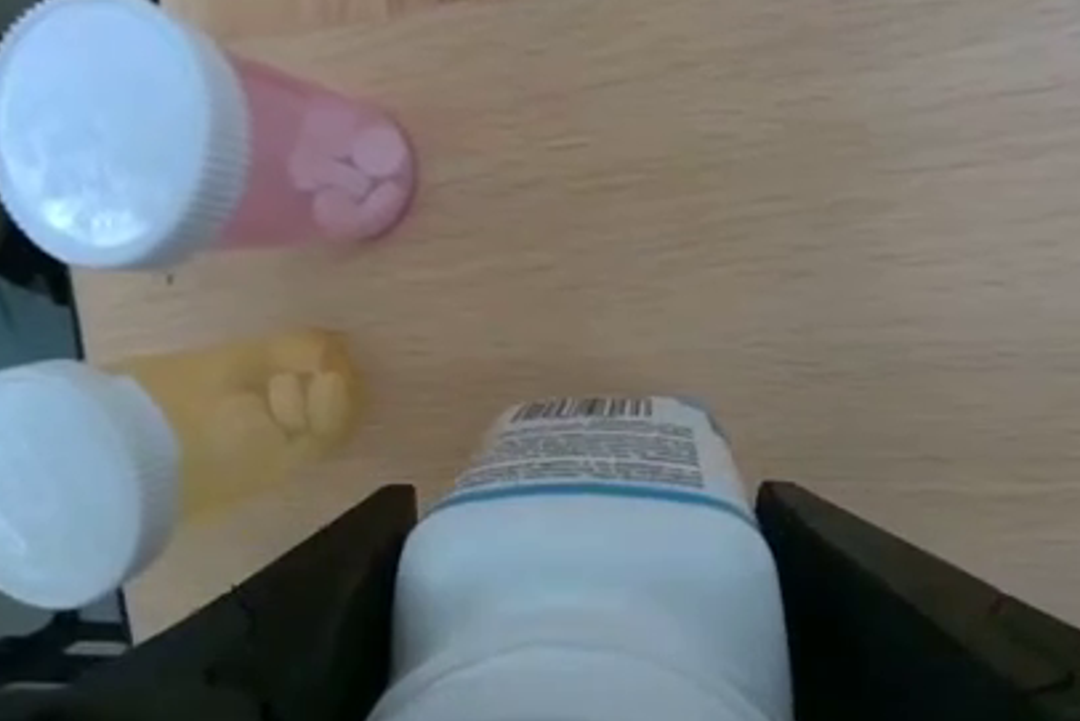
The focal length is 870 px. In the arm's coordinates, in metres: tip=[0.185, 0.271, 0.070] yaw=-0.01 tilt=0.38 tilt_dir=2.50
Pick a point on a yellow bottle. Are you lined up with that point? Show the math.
Yellow bottle: at (91, 453)
Going straight down, the gripper lands at: (592, 525)
Offset right in the image ≈ -0.045 m
Offset up in the image ≈ 0.013 m
Image right, in the arm's axes = (cos(yaw), sin(yaw)) = (cos(-0.01), sin(-0.01)) = (1.000, -0.010)
Image up, in the arm's axes = (-sin(yaw), cos(yaw)) = (0.010, 1.000)
Move = offset right × image right + offset up × image up = -0.045 × (1.000, -0.010) + 0.013 × (0.010, 1.000) = (-0.045, 0.013) m
New position = tip + move = (0.185, 0.271) + (-0.045, 0.013) = (0.140, 0.284) m
Distance to move = √((-0.045)² + 0.013²) = 0.047 m
Lined up (within 0.02 m)? 0.047 ≥ 0.02, so no
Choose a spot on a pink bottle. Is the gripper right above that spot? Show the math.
Pink bottle: at (168, 152)
Going straight down, the gripper lands at: (592, 525)
Offset right in the image ≈ -0.033 m
Offset up in the image ≈ 0.043 m
Image right, in the arm's axes = (cos(yaw), sin(yaw)) = (cos(-0.01), sin(-0.01)) = (1.000, -0.010)
Image up, in the arm's axes = (-sin(yaw), cos(yaw)) = (0.010, 1.000)
Move = offset right × image right + offset up × image up = -0.033 × (1.000, -0.010) + 0.043 × (0.010, 1.000) = (-0.033, 0.043) m
New position = tip + move = (0.185, 0.271) + (-0.033, 0.043) = (0.152, 0.314) m
Distance to move = √((-0.033)² + 0.043²) = 0.054 m
Lined up (within 0.02 m)? 0.054 ≥ 0.02, so no
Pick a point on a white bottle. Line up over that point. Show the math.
White bottle: at (583, 717)
Going straight down, the gripper lands at: (592, 525)
Offset right in the image ≈ 0.010 m
Offset up in the image ≈ 0.002 m
Image right, in the arm's axes = (cos(yaw), sin(yaw)) = (cos(-0.01), sin(-0.01)) = (1.000, -0.010)
Image up, in the arm's axes = (-sin(yaw), cos(yaw)) = (0.010, 1.000)
Move = offset right × image right + offset up × image up = 0.010 × (1.000, -0.010) + 0.002 × (0.010, 1.000) = (0.010, 0.002) m
New position = tip + move = (0.185, 0.271) + (0.010, 0.002) = (0.195, 0.273) m
Distance to move = √(0.010² + 0.002²) = 0.010 m
Lined up before moving (within 0.02 m)? 0.010 < 0.02, so yes
